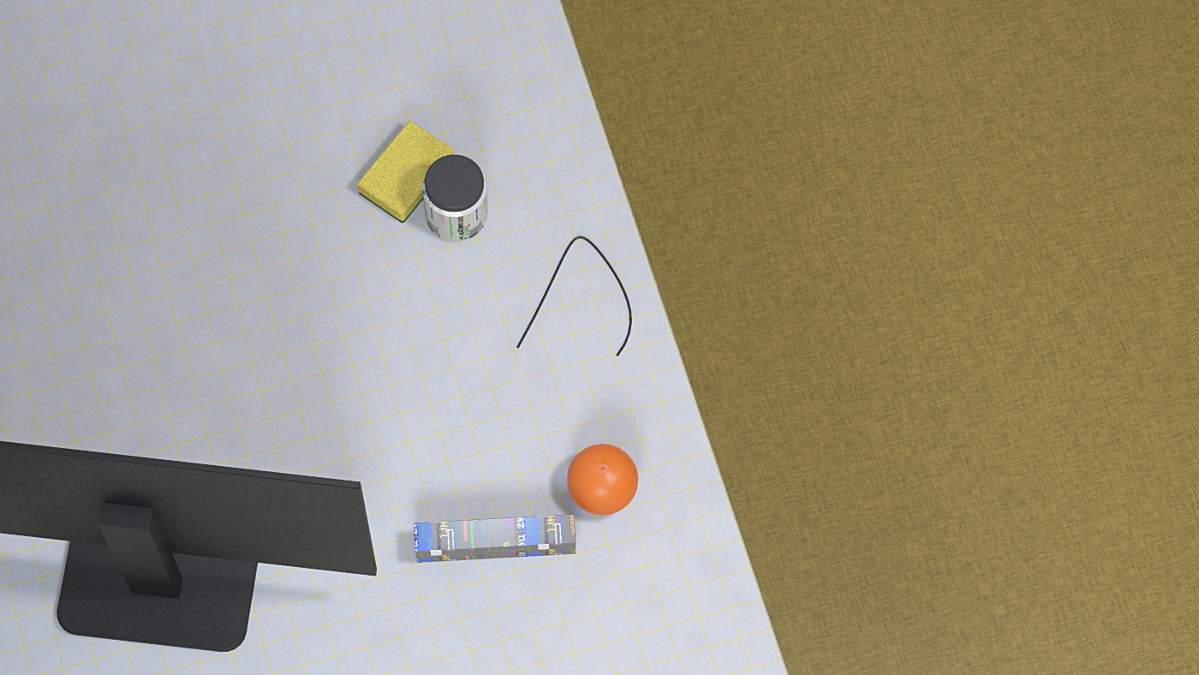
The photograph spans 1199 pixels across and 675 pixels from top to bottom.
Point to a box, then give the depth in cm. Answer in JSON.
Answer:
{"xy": [494, 538], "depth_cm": 321.2}

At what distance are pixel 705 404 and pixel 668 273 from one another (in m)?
0.216

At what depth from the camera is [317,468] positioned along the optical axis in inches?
129.34

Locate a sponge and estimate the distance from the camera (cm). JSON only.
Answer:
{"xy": [402, 171], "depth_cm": 339.2}

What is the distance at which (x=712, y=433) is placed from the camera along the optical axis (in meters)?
4.105

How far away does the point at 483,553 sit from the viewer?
10.592 ft

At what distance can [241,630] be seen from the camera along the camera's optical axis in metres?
3.203

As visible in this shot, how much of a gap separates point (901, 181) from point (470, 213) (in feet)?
3.691

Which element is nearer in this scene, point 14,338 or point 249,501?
point 249,501

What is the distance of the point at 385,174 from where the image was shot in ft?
11.124

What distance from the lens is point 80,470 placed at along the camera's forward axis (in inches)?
113.37

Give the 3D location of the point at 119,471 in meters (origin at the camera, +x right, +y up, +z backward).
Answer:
(-0.494, -0.138, -2.867)

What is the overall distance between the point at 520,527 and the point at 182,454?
415 millimetres

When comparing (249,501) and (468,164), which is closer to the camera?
(249,501)

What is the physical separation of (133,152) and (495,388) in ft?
1.782

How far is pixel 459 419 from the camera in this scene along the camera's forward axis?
130.35 inches

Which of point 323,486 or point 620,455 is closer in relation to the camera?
point 323,486

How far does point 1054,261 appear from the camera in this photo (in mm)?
4216

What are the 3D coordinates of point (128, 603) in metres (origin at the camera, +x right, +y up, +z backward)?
(-0.544, -0.307, -3.211)
